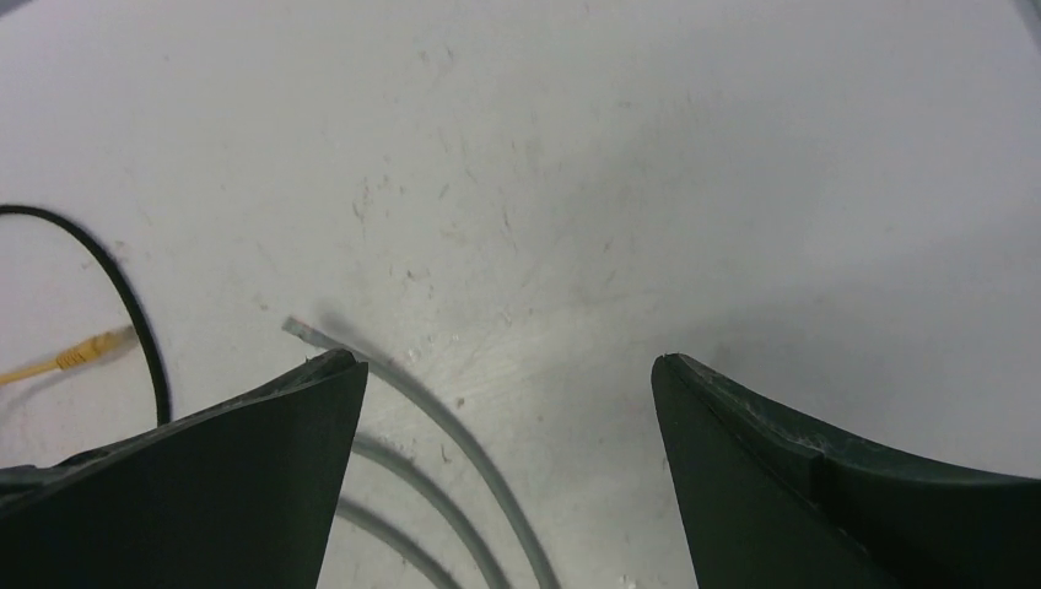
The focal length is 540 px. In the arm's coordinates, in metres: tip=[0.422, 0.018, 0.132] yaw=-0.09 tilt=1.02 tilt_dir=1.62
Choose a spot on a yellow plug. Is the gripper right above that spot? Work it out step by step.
Yellow plug: at (102, 344)
Going straight down, the gripper lands at: (565, 360)
Error right in the picture ≈ -0.287 m
Error up in the picture ≈ 0.010 m
Picture right, in the arm's axes = (cos(yaw), sin(yaw)) = (cos(-0.09), sin(-0.09)) = (0.996, -0.090)
Picture up, in the arm's axes = (-sin(yaw), cos(yaw)) = (0.090, 0.996)
Move = error right × picture right + error up × picture up = -0.287 × (0.996, -0.090) + 0.010 × (0.090, 0.996) = (-0.285, 0.036) m
Target = tip + move = (0.422, 0.018) + (-0.285, 0.036) = (0.137, 0.054) m
Distance to move = √((-0.285)² + 0.036²) = 0.287 m
Lined up (within 0.02 m)? 0.287 ≥ 0.02, so no
